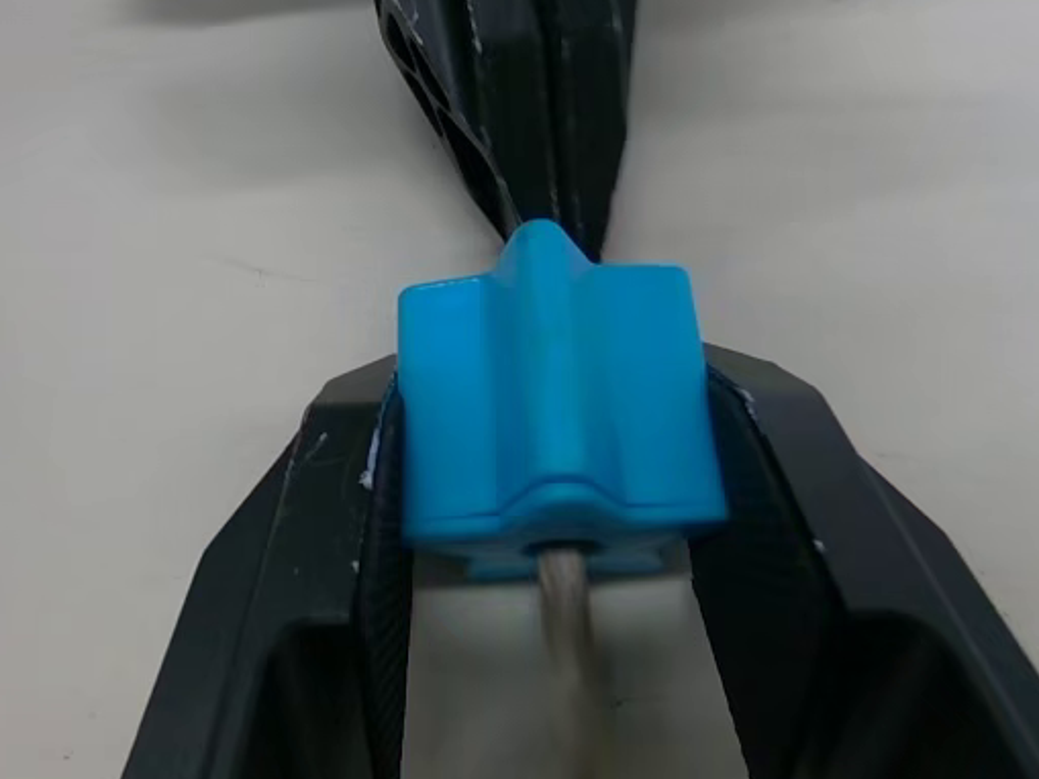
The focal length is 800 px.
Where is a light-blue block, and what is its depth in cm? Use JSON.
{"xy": [560, 404], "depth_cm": 7.3}
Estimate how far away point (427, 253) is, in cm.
11.8
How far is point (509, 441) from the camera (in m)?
0.075
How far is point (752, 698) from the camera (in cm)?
7.2
